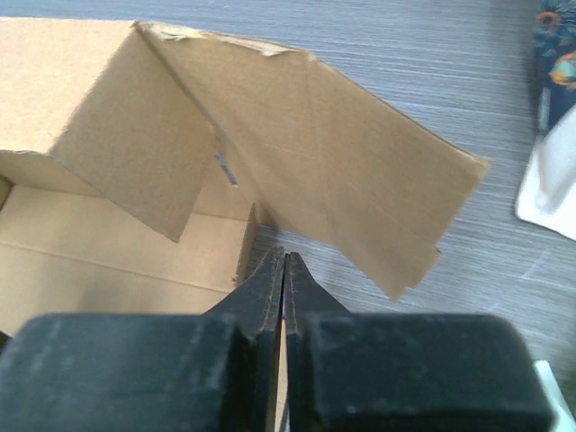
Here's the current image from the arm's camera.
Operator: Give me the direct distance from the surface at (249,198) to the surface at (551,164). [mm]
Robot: Around 207mm.
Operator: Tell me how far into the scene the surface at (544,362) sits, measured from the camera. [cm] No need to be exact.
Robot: Around 22cm.
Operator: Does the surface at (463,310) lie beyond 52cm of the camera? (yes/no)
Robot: No.
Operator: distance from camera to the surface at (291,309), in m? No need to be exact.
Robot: Around 0.08m.
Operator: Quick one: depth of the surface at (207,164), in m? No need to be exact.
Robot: Around 0.16m.
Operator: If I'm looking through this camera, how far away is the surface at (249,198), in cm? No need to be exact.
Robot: Around 24cm.
